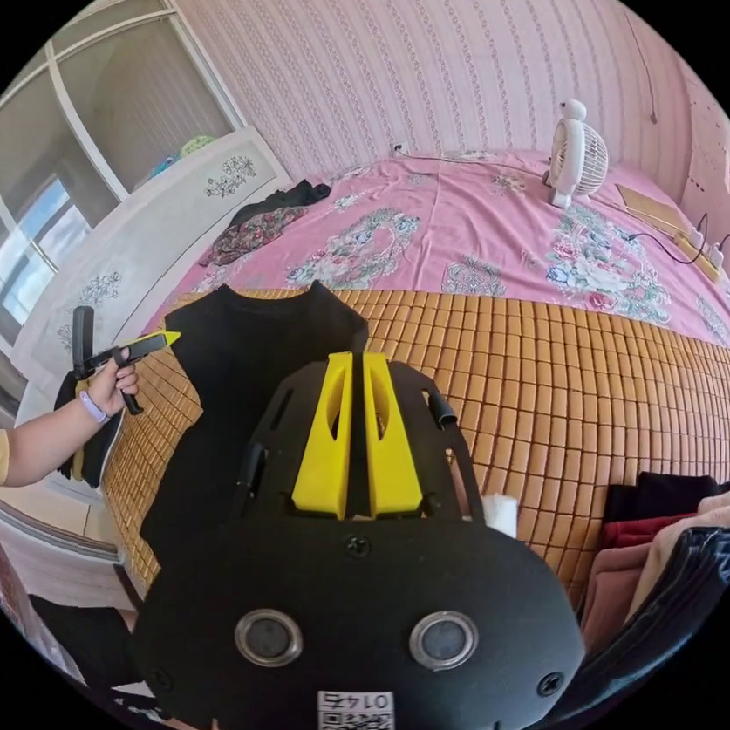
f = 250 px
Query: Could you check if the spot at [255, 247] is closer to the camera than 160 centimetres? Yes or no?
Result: yes
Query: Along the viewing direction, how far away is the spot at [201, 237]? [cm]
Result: 98.3 centimetres or so.
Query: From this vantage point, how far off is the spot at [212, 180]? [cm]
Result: The depth is 93.2 centimetres.
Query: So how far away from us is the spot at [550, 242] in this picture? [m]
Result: Maybe 0.402 metres.
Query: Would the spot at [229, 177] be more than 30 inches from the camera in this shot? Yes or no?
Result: yes
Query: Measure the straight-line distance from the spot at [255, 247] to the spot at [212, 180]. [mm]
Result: roughly 678 millimetres
